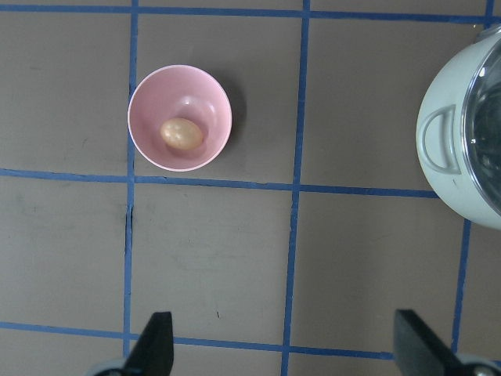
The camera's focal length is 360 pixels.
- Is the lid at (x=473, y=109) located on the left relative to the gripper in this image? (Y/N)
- N
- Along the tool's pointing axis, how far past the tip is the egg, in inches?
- 13.1 inches
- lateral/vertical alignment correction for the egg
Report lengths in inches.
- left by 4.3 inches, up by 3.9 inches
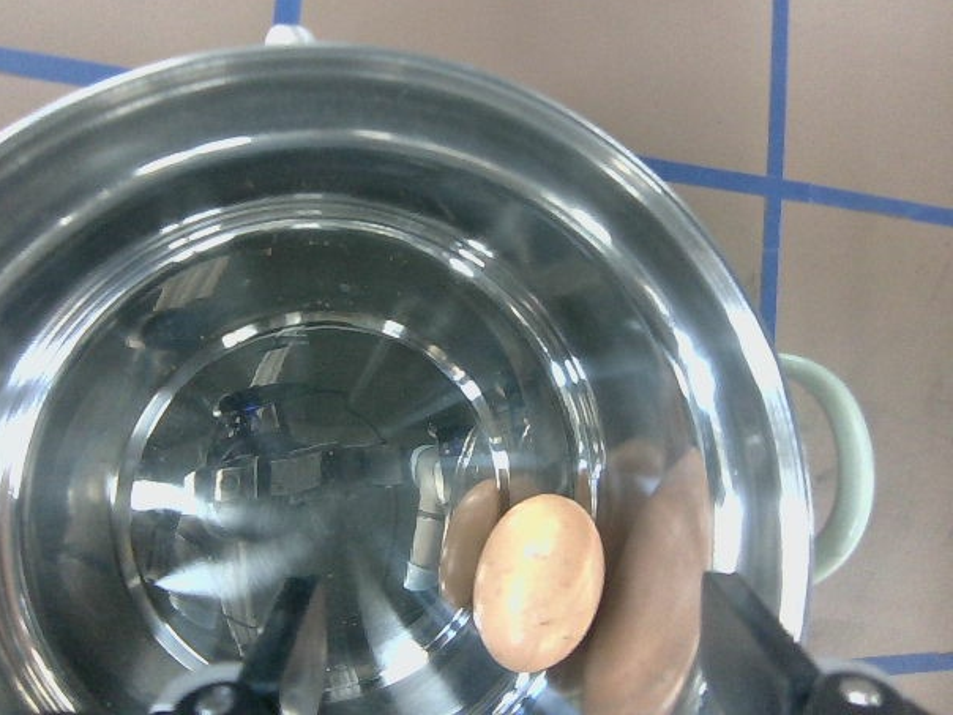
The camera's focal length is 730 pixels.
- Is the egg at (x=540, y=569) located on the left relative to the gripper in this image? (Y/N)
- N
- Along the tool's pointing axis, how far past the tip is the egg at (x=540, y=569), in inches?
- 3.1 inches
